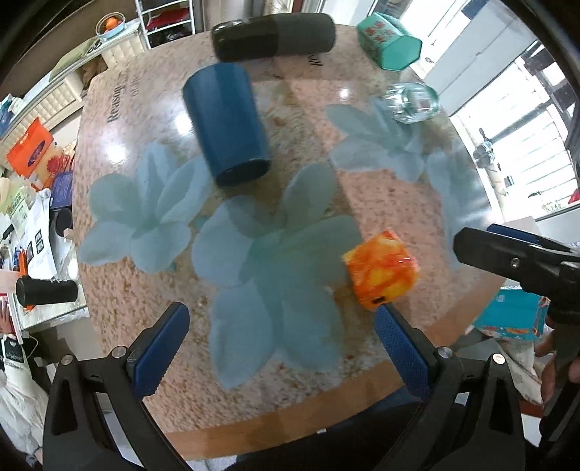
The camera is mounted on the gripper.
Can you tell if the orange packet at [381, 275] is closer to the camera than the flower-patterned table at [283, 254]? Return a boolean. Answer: True
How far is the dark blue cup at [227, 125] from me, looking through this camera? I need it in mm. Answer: 166
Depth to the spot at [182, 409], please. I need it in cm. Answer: 17.2
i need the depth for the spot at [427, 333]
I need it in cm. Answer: 22.6
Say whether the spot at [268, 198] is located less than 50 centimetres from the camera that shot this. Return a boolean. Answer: True
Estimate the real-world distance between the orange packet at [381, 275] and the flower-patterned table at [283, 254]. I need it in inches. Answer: 3.7
